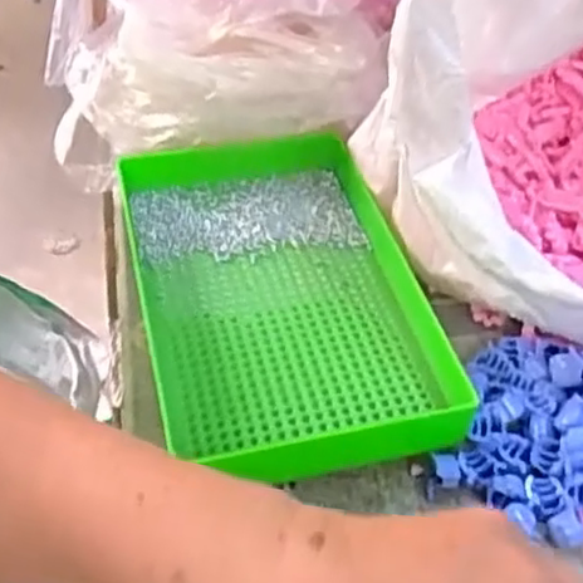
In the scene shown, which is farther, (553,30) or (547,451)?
(553,30)

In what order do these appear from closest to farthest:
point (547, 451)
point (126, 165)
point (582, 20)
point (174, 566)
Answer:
point (174, 566)
point (547, 451)
point (582, 20)
point (126, 165)

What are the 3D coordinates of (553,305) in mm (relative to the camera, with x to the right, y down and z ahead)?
(130, 7, 420)

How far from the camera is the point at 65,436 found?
0.307m

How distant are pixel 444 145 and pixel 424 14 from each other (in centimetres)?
6.8

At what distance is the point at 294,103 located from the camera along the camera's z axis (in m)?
0.540

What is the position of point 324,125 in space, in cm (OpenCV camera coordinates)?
(2.1, -10.6, 54.5)

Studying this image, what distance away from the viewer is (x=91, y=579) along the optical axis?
29.2 cm

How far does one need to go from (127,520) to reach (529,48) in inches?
13.43

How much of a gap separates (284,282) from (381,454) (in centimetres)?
13.5

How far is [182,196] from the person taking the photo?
1.822ft

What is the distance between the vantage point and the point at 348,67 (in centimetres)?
55.7

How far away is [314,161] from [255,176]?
4.0 cm

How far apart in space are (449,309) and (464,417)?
4.53 inches

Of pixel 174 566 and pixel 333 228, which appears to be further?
pixel 333 228

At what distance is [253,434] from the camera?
0.427 metres

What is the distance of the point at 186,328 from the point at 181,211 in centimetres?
10.1

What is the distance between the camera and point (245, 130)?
550 mm

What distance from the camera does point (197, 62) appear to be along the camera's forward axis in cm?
55.0

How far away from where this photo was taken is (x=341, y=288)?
49.9 cm

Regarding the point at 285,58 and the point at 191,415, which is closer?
the point at 191,415

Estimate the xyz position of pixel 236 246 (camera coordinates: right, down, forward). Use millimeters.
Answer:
(-33, -27, 524)

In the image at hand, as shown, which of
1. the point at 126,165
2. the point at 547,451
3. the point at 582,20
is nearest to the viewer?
the point at 547,451
